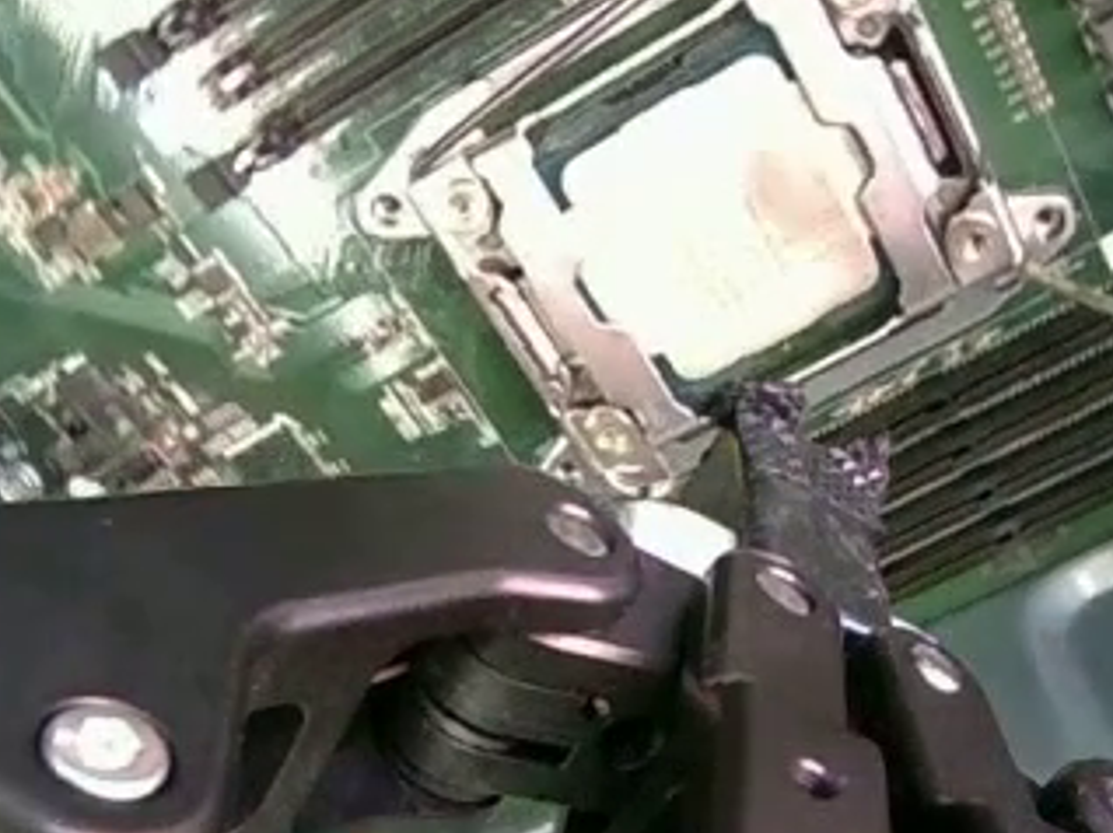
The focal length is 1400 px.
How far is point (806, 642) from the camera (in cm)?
11.4
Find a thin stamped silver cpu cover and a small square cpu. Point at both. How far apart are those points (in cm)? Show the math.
Thin stamped silver cpu cover: at (950, 110), depth ≈ 21.4 cm
Small square cpu: at (726, 218), depth ≈ 22.1 cm
Offset in the image plane ≈ 3.7 cm
Depth offset = 22.1 - 21.4 = 0.7 cm
Distance = √(offset in the image plane² + depth offset²) = √(3.7² + 0.7²) = 3.8 cm
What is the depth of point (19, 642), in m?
0.074
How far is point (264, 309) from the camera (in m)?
0.237
